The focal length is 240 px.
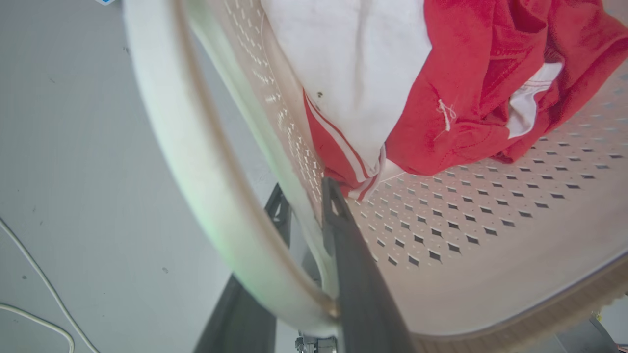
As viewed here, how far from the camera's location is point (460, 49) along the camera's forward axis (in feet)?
0.52

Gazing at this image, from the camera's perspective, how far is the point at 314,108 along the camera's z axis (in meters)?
0.18
